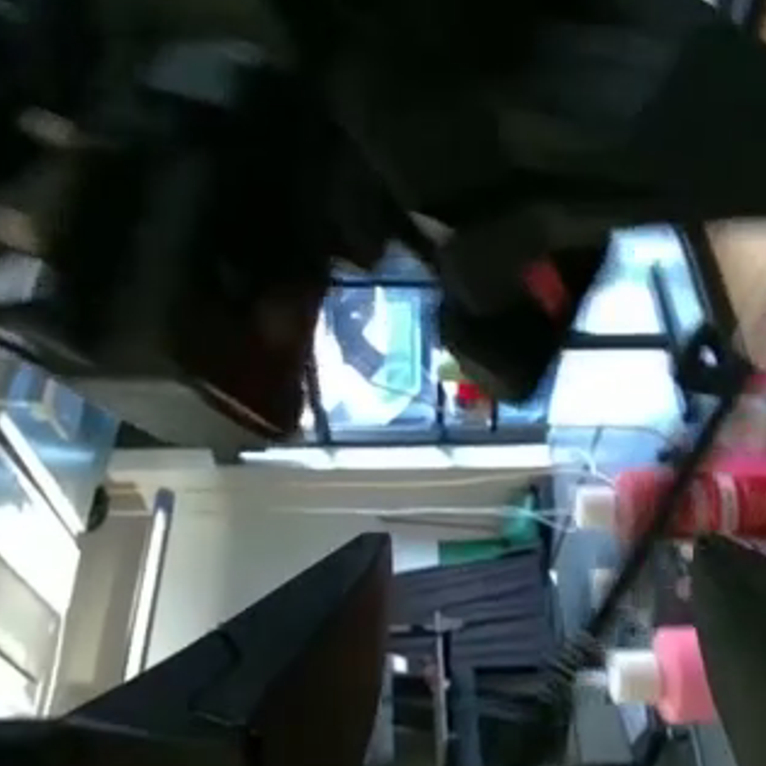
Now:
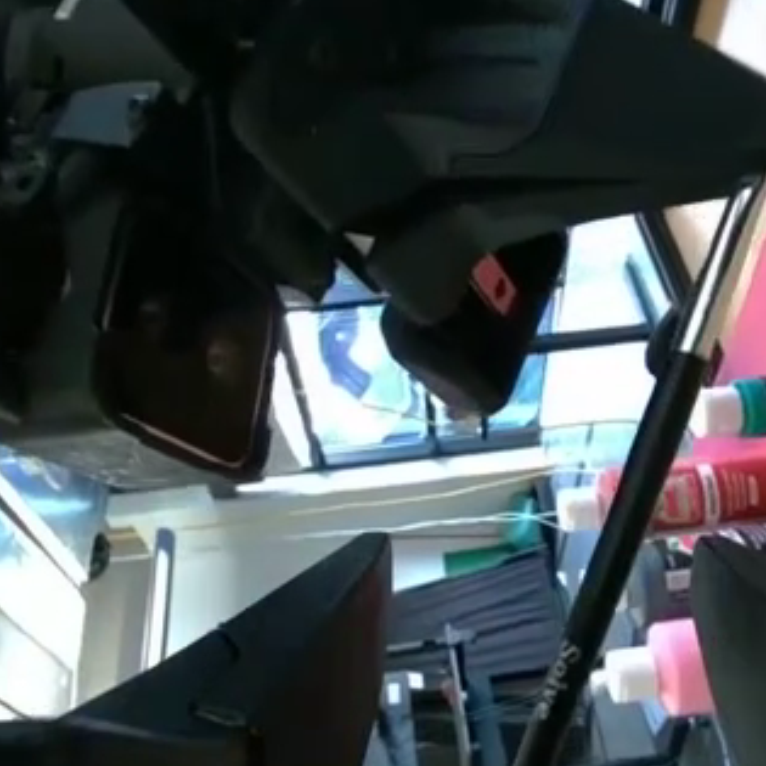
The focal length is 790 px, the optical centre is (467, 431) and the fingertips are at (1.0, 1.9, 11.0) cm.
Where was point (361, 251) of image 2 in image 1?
[424, 233]
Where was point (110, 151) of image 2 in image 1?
[204, 109]
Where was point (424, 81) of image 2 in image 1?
[523, 75]
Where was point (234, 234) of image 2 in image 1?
[316, 205]
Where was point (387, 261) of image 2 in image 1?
[458, 247]
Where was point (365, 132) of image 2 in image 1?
[463, 119]
